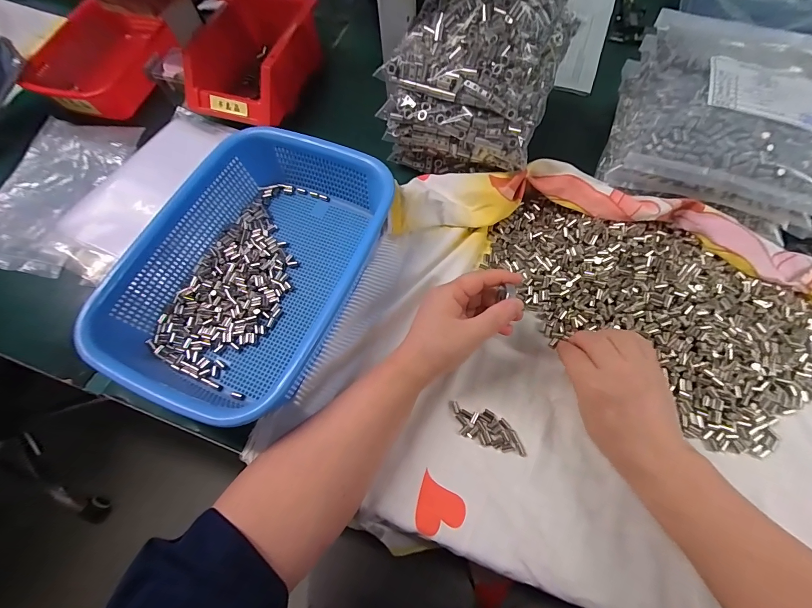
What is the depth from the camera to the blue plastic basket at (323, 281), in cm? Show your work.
Edges: (311, 137), (153, 403)
Actual span across the view ≈ 31.4 cm
Apparent span = √((311 − 153)² + (403 − 137)²) = 309 px
Focal length ≈ 360 px
Distance from the camera = focal length × actual span ÷ apparent span = 360 × 31.4 ÷ 309 = 36.6 cm
